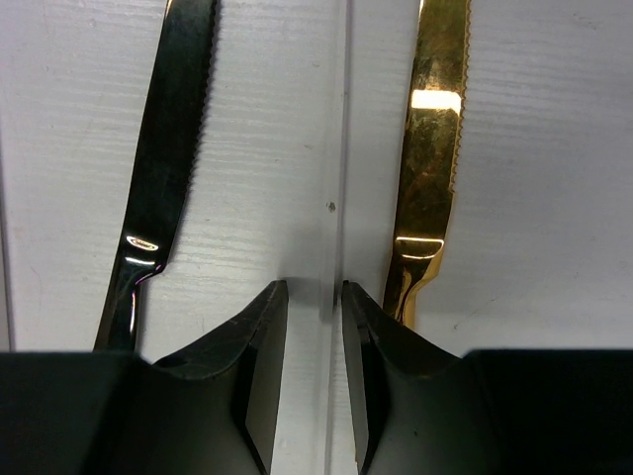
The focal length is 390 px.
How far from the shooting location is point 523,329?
152 millimetres

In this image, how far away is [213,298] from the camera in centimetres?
15.3

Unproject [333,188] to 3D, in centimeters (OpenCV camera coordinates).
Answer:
(0.7, -1.6, 13.5)

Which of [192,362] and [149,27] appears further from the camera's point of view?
[149,27]

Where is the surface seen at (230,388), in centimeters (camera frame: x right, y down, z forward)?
(-1.3, 2.4, 6.1)

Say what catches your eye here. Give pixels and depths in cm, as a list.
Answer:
- white chopstick (341,148): 13.0 cm
- gold knife (430,168): 12.8 cm
- black knife (168,168): 13.3 cm

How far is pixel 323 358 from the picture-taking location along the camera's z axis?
16.2 cm

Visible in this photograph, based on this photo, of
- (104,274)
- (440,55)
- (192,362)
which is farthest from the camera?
(104,274)

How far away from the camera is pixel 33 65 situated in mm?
125

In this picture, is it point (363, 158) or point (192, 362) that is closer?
point (192, 362)

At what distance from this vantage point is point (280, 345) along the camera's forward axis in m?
0.125

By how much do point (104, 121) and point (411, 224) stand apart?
4.33 inches

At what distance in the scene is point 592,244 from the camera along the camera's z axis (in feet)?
0.453

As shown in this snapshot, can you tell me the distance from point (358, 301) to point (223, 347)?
0.156 ft

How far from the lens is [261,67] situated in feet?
0.399

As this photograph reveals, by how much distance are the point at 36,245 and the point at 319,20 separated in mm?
133

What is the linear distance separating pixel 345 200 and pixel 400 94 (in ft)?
0.126

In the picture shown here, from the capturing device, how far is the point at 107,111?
0.129m
